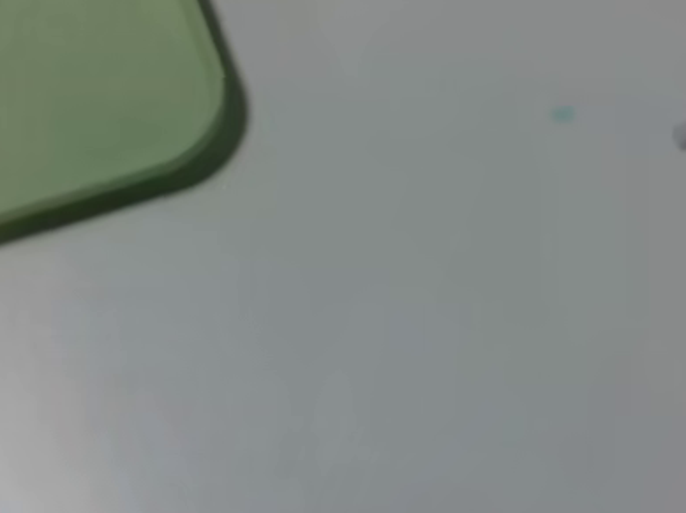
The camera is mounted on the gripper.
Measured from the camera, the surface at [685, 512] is 13.1 inches away.
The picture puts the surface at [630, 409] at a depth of 13.6 inches.
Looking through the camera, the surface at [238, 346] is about 14.0 inches away.
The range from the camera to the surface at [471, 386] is 13.8 inches.
